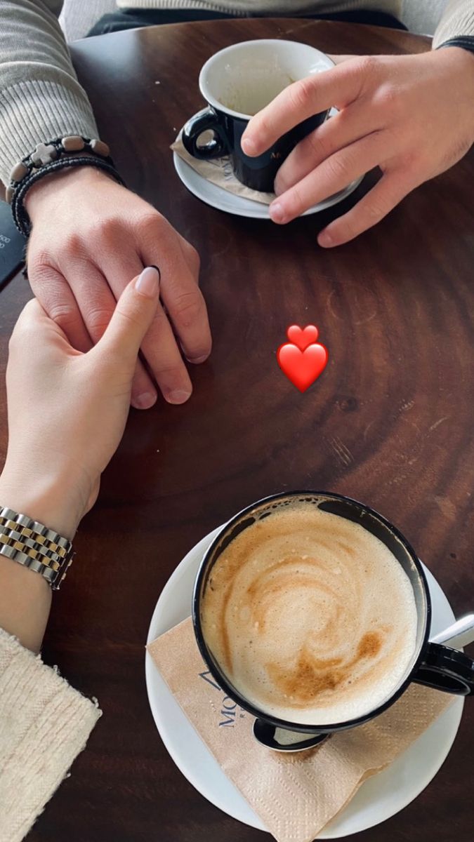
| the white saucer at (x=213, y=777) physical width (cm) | 14 |
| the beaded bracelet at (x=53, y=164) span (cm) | 7 |
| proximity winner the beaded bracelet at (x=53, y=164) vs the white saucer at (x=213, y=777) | white saucer |
